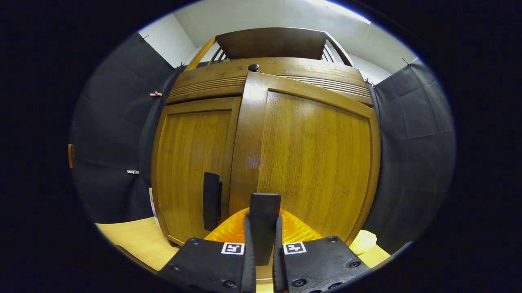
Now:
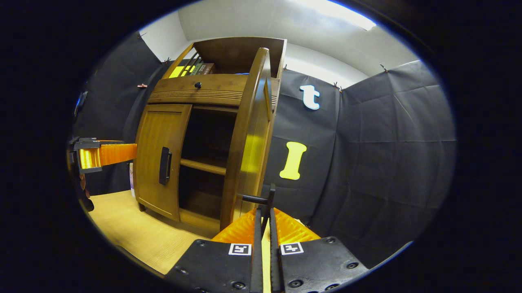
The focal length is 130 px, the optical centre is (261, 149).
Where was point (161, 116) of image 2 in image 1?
[193, 119]
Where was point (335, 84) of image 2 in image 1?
[366, 80]
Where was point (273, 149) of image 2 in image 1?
hidden
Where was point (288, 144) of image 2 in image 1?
hidden
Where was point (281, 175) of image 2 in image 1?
hidden
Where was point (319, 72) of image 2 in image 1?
hidden
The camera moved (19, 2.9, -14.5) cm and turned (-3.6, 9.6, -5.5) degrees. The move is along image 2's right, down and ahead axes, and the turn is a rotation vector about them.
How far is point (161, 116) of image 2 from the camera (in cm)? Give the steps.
Match in image 1: (193, 119)
Lens distortion: too large to triangulate
Depth by eye ≈ 37.8 cm
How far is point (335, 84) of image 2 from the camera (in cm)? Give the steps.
Match in image 1: (366, 80)
Lens distortion: too large to triangulate
Depth by eye ≈ 105.5 cm
